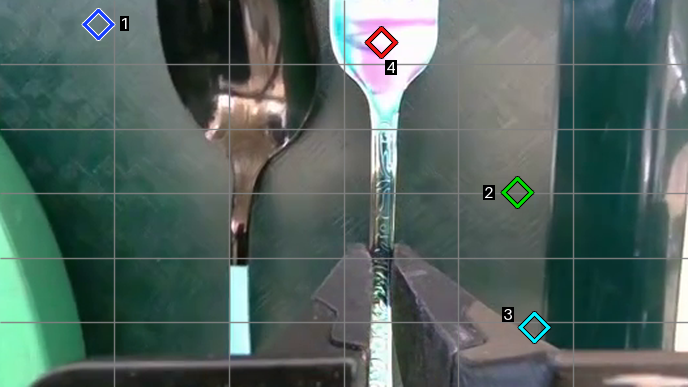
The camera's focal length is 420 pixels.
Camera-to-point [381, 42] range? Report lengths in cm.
~10.2 centimeters
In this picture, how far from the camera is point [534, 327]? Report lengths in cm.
~11.7 centimeters
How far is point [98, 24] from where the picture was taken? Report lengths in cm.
~12.3 centimeters
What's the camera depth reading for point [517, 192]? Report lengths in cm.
~11.4 centimeters
